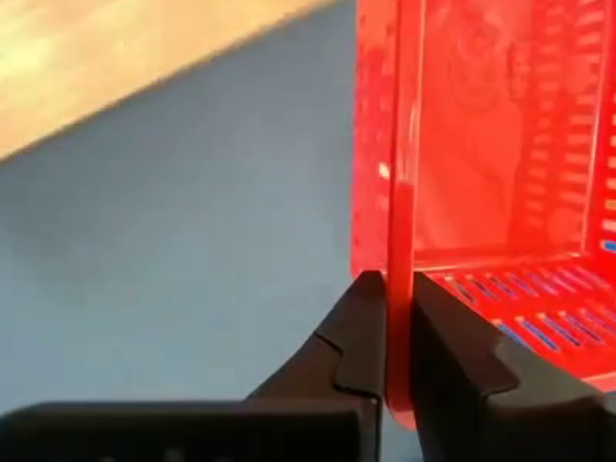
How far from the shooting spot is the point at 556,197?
18.1 cm

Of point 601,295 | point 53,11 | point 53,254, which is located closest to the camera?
point 601,295

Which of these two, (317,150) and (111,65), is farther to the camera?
(317,150)

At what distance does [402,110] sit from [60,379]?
23.0 cm

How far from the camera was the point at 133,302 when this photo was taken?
259 millimetres

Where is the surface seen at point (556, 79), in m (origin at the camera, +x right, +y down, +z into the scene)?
(0.090, -0.055, 0.172)

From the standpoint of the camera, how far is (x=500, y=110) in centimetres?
16.9

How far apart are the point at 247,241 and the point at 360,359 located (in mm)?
210

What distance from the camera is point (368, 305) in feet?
0.282

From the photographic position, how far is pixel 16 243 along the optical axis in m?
0.238

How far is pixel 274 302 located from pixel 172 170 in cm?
8.9

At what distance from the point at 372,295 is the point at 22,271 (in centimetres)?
20.5

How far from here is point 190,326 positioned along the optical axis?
0.270 meters

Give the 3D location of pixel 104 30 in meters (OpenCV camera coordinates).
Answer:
(-0.081, -0.080, 0.205)

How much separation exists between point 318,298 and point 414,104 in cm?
21.4

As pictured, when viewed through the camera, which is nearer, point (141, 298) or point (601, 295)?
point (601, 295)

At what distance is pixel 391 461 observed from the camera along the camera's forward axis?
329 millimetres

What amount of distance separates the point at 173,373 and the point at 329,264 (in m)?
0.100

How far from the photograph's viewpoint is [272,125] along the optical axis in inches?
10.63

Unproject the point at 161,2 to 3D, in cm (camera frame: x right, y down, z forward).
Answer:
(-6.0, -9.5, 21.1)

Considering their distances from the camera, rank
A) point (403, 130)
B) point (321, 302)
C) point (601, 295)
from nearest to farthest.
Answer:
point (403, 130) < point (601, 295) < point (321, 302)

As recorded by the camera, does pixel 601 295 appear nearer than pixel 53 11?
Yes

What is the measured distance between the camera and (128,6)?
8.16 inches
